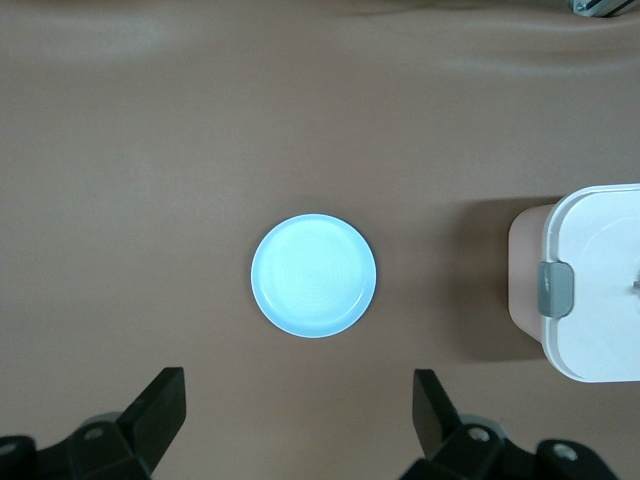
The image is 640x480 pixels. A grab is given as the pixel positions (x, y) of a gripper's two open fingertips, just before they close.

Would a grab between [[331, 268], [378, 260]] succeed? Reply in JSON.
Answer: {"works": true}

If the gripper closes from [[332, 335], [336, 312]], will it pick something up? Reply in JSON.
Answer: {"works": false, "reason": "slips"}

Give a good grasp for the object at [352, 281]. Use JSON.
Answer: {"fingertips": [[331, 274], [380, 271]]}

